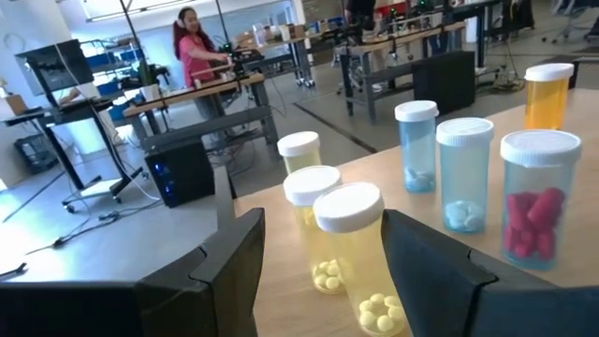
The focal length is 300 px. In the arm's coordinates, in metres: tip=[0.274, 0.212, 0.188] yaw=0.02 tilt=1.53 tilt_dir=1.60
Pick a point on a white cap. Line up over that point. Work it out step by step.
White cap: pixel (533, 148)
Going straight down, the gripper lands: below the picture
Offset right in the picture ≈ 0.089 m
Offset up in the picture ≈ 0.024 m
Picture right, in the arm's axes = (cos(yaw), sin(yaw)) = (cos(0.02), sin(0.02)) = (1.000, 0.020)
Picture up, in the arm's axes = (-sin(yaw), cos(yaw)) = (-0.020, 1.000)
Move = offset right × picture right + offset up × picture up = 0.089 × (1.000, 0.020) + 0.024 × (-0.020, 1.000) = (0.089, 0.026) m
New position = tip + move = (0.274, 0.212) + (0.089, 0.026) = (0.363, 0.238) m
Length of the move = √(0.089² + 0.026²) = 0.093 m
Lined up before the move (within 0.02 m)? 0.093 ≥ 0.02, so no
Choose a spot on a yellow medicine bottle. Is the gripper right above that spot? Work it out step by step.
Yellow medicine bottle: pixel (354, 251)
Going straight down, the gripper lands: below the picture
Offset right in the picture ≈ 0.007 m
Offset up in the picture ≈ -0.004 m
Picture right, in the arm's axes = (cos(yaw), sin(yaw)) = (cos(0.02), sin(0.02)) = (1.000, 0.020)
Picture up, in the arm's axes = (-sin(yaw), cos(yaw)) = (-0.020, 1.000)
Move = offset right × picture right + offset up × picture up = 0.007 × (1.000, 0.020) + (-0.004) × (-0.020, 1.000) = (0.007, -0.004) m
New position = tip + move = (0.274, 0.212) + (0.007, -0.004) = (0.281, 0.208) m
Length of the move = √(0.007² + (-0.004)²) = 0.008 m
Lined up (within 0.02 m)? 0.008 < 0.02, so yes
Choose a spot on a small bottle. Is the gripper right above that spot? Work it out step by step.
Small bottle: pixel (464, 134)
Going straight down, the gripper lands: below the picture
Offset right in the picture ≈ 0.074 m
Offset up in the picture ≈ 0.054 m
Picture right, in the arm's axes = (cos(yaw), sin(yaw)) = (cos(0.02), sin(0.02)) = (1.000, 0.020)
Picture up, in the arm's axes = (-sin(yaw), cos(yaw)) = (-0.020, 1.000)
Move = offset right × picture right + offset up × picture up = 0.074 × (1.000, 0.020) + 0.054 × (-0.020, 1.000) = (0.073, 0.055) m
New position = tip + move = (0.274, 0.212) + (0.073, 0.055) = (0.347, 0.267) m
Length of the move = √(0.073² + 0.055²) = 0.091 m
Lined up (within 0.02 m)? 0.091 ≥ 0.02, so no
